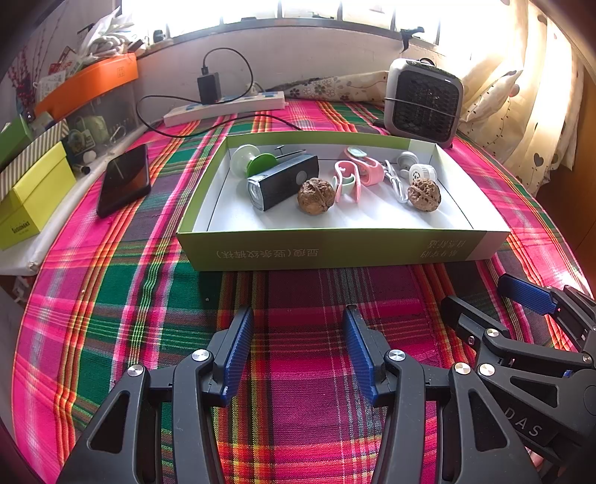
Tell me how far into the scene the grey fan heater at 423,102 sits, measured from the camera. 9.5 inches.
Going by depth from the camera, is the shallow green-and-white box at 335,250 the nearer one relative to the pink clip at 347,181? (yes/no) Yes.
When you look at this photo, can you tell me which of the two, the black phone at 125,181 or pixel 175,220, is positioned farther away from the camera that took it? The black phone at 125,181.
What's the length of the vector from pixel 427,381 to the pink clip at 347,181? 6.6 inches.
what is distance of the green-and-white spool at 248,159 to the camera 7.5 inches.
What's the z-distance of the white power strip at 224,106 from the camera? 14.4 inches.
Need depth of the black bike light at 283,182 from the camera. 7.0 inches.
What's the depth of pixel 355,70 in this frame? 16.5 inches.
